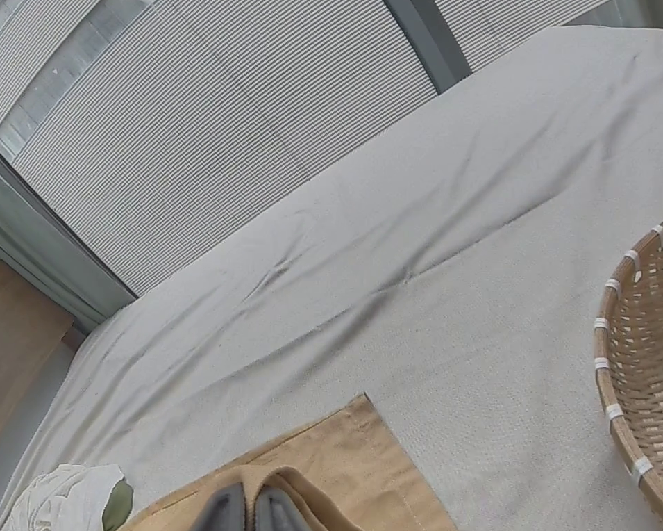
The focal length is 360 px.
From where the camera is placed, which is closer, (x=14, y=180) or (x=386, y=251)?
(x=386, y=251)

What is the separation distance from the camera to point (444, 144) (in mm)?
717

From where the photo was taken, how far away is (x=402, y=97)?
114.3 cm

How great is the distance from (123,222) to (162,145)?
322 mm

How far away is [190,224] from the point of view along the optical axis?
1204 mm

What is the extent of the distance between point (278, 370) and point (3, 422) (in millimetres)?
959

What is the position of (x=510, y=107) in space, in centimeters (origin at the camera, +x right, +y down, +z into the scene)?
(36.3, -31.0, 67.8)

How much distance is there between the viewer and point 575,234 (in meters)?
0.364

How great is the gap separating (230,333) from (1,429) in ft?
2.755

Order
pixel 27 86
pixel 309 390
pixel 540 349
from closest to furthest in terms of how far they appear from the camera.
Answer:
pixel 540 349, pixel 309 390, pixel 27 86

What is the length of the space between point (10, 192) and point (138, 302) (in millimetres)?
609

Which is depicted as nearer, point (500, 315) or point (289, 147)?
point (500, 315)

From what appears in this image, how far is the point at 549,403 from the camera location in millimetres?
254

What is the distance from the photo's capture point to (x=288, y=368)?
0.443 meters

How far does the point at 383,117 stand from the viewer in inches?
45.58

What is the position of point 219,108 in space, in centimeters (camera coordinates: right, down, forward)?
(-33.7, -50.9, 107.0)

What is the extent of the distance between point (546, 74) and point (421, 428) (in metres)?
0.789

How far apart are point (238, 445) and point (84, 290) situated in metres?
1.086

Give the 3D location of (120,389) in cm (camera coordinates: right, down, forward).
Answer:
(-45.2, 26.9, 66.3)

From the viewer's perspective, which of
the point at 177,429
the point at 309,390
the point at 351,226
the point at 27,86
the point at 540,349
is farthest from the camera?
the point at 27,86

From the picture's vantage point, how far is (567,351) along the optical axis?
27.8 centimetres

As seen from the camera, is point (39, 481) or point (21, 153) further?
point (21, 153)

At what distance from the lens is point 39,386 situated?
0.941m
